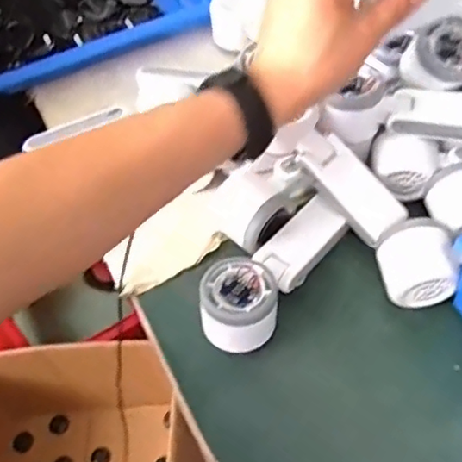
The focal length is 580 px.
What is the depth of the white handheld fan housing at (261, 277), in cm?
47.0
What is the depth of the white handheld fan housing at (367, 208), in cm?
48.4
